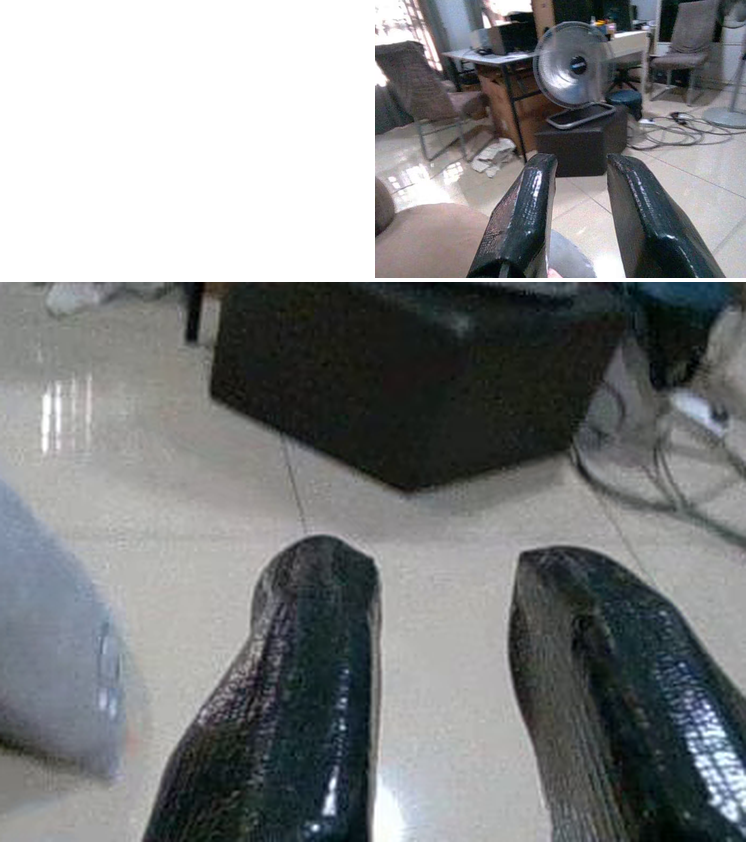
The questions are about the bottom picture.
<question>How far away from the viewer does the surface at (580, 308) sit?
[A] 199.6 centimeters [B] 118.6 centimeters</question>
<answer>B</answer>
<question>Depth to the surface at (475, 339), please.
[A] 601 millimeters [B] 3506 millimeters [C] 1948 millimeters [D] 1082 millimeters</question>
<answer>D</answer>
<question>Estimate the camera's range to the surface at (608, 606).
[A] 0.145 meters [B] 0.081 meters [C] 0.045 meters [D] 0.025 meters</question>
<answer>B</answer>
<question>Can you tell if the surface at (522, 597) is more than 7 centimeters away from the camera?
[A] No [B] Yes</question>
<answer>B</answer>
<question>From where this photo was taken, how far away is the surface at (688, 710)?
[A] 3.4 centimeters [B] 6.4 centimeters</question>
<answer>B</answer>
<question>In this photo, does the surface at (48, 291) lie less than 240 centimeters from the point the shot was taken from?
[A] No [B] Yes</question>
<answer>B</answer>
